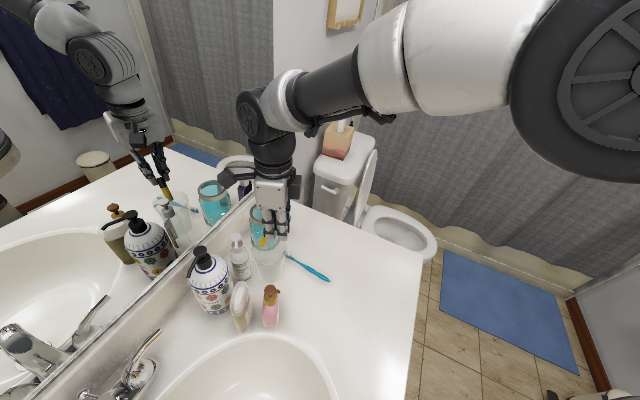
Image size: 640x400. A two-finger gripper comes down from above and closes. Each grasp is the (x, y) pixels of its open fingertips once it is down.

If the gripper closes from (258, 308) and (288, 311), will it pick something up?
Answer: No

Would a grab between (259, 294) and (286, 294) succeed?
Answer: Yes

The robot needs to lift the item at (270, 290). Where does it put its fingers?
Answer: [[262, 284], [279, 309]]

